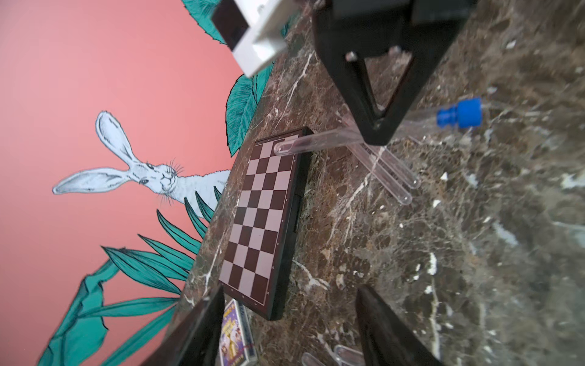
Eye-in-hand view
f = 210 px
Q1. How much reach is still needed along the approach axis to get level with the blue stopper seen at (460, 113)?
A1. Roughly 61 mm.

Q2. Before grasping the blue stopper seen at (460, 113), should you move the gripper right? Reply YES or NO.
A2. YES.

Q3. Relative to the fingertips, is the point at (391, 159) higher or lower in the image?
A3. Higher.

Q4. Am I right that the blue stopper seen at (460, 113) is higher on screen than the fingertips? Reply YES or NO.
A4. YES.

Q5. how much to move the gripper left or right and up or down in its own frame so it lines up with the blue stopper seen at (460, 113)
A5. Right: 102 mm and up: 65 mm.

